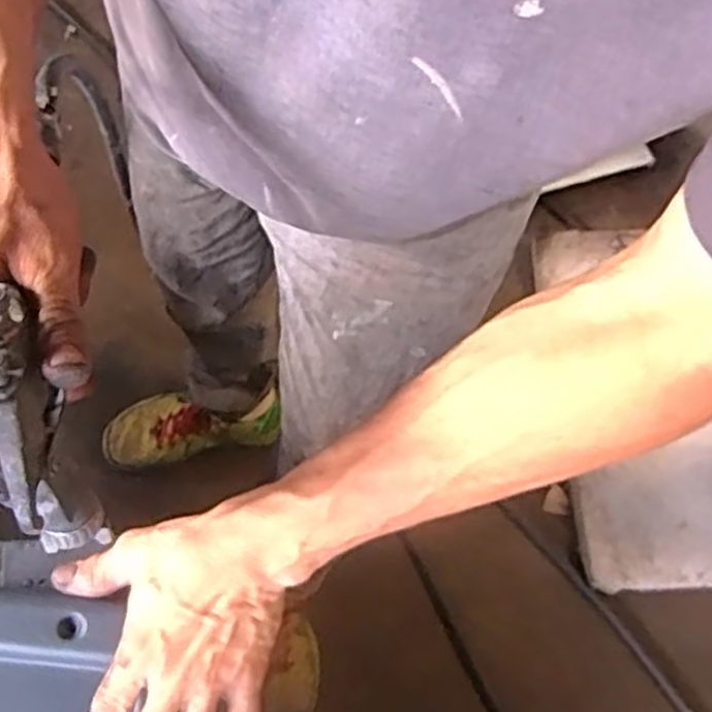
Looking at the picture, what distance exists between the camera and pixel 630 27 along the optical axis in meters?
0.249

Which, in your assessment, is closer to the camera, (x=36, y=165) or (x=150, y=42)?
(x=36, y=165)

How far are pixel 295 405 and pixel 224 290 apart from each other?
0.484ft

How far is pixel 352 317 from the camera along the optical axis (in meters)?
0.625

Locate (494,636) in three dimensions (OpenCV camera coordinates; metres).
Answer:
(0.196, 0.415, 1.203)

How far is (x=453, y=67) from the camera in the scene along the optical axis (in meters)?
0.288

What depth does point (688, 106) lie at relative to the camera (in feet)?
0.876

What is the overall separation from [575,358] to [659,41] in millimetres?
120

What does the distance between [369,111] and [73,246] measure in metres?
0.131

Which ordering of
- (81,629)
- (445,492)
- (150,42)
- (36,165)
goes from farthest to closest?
1. (150,42)
2. (81,629)
3. (445,492)
4. (36,165)

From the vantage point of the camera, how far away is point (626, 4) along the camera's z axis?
242mm

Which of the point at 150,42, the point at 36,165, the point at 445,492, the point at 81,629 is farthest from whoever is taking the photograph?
the point at 150,42

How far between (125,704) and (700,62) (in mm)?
375

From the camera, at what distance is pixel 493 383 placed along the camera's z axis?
0.343 metres

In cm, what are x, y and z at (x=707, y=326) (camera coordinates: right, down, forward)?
(11.9, -0.9, 30.2)

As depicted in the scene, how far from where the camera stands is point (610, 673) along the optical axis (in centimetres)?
122.0

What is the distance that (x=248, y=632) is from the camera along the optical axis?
0.403 m

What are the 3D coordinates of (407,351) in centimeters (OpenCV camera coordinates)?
(3.6, -0.2, 63.6)

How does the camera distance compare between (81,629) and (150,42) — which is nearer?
(81,629)

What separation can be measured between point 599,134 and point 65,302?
0.207 meters

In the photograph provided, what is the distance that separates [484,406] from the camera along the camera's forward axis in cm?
34.4

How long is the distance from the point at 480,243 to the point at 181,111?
214 millimetres
